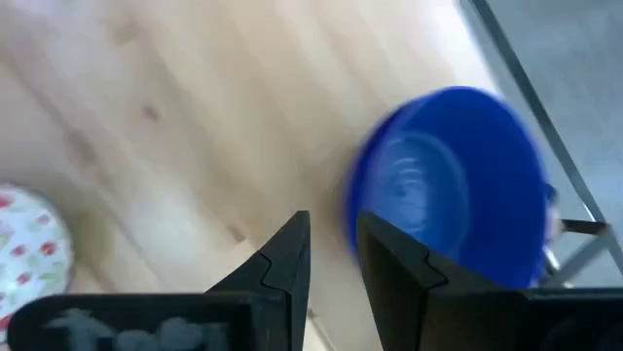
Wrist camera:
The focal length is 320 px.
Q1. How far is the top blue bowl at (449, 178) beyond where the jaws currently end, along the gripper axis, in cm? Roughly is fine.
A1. Around 10 centimetres

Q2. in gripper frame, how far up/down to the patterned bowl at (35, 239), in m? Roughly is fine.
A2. Down by 0.09 metres

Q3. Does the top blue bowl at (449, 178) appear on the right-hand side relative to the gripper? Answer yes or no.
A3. Yes

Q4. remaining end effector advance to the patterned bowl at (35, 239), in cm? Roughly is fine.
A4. Around 14 centimetres

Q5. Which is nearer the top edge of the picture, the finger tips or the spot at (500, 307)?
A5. The finger tips

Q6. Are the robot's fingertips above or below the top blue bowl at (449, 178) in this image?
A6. Below

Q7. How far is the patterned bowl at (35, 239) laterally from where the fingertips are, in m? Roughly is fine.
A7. Left by 0.25 metres

